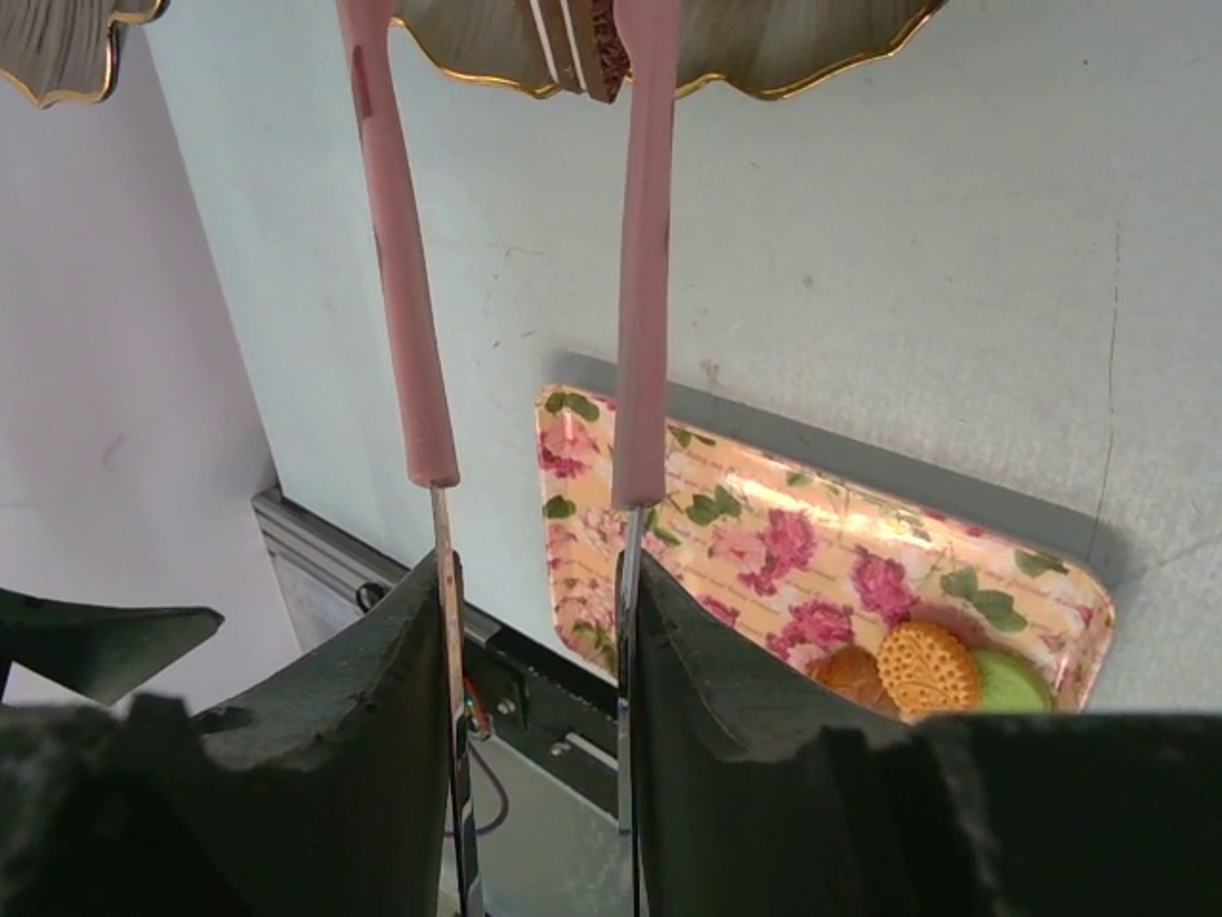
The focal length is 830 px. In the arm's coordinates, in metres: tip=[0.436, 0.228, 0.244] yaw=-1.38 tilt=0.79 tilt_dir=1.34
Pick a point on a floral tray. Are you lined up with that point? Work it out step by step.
Floral tray: at (806, 554)
Going straight down, the gripper lands at: (989, 235)
Error right in the picture ≈ -0.041 m
Error up in the picture ≈ -0.168 m
Picture right, in the arm's axes = (cos(yaw), sin(yaw)) = (cos(-1.38), sin(-1.38)) = (0.190, -0.982)
Picture up, in the arm's axes = (-sin(yaw), cos(yaw)) = (0.982, 0.190)
Move = error right × picture right + error up × picture up = -0.041 × (0.190, -0.982) + (-0.168) × (0.982, 0.190) = (-0.173, 0.008) m
Target = tip + move = (0.436, 0.228) + (-0.173, 0.008) = (0.263, 0.236) m
Length of the move = √((-0.173)² + 0.008²) = 0.173 m
Lined up (within 0.02 m)? 0.173 ≥ 0.02, so no
